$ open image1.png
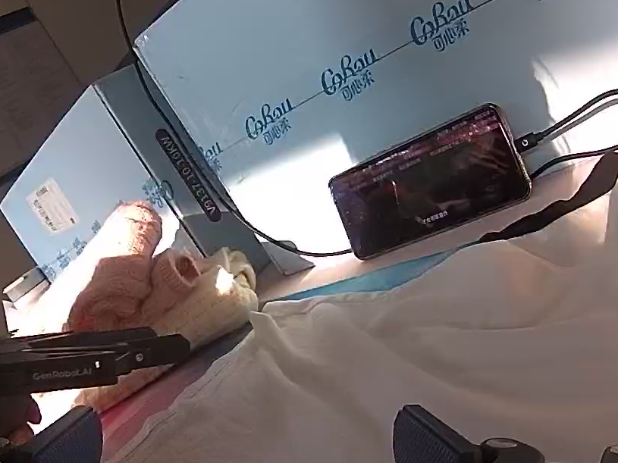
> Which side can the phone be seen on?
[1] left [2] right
2
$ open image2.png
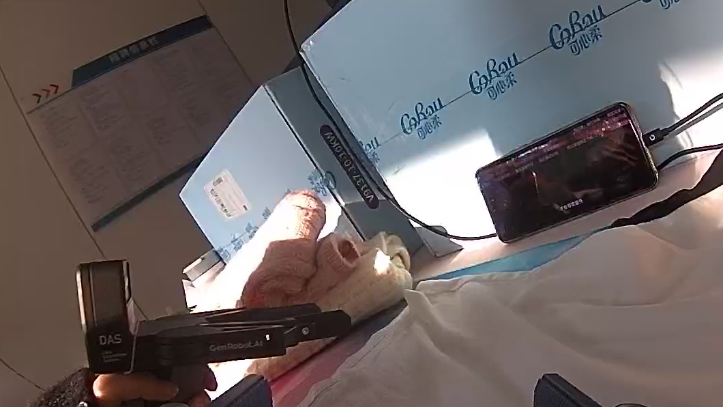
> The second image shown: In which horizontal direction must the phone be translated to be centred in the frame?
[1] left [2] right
1
